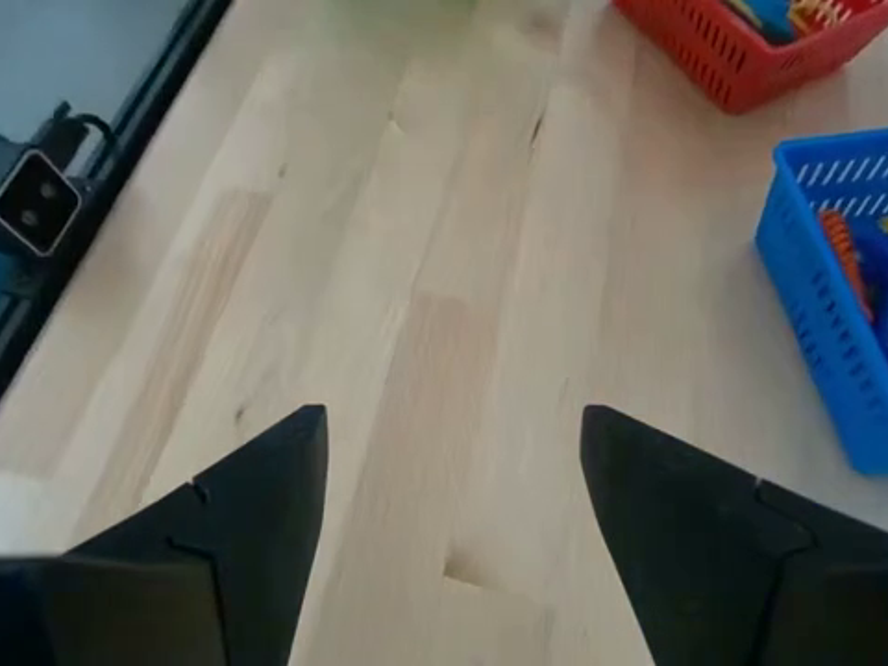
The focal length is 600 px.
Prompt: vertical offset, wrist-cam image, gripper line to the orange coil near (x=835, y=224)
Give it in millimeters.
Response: up: 8

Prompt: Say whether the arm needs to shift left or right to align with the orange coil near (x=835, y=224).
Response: right

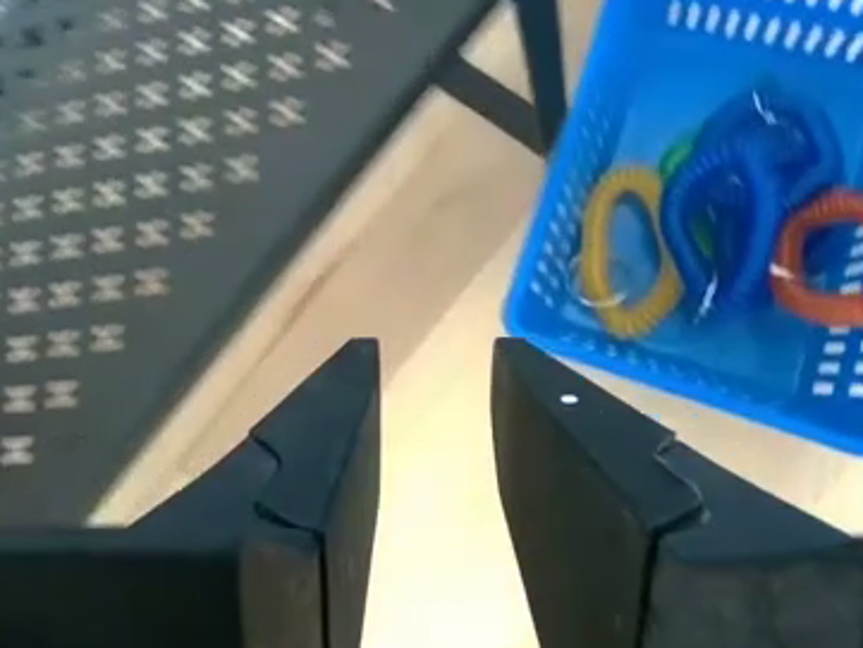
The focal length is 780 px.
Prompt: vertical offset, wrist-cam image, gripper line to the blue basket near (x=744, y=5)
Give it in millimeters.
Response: up: 40

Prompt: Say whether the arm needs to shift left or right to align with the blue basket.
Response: right

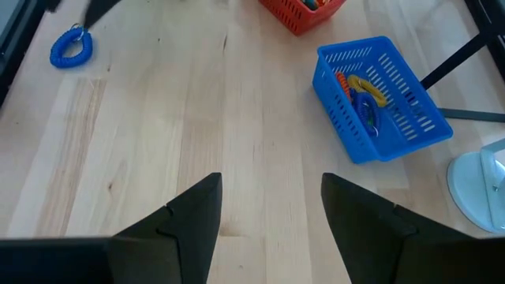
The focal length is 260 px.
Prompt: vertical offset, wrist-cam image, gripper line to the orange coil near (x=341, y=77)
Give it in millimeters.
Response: up: 17

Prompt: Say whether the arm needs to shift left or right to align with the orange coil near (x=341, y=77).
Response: right

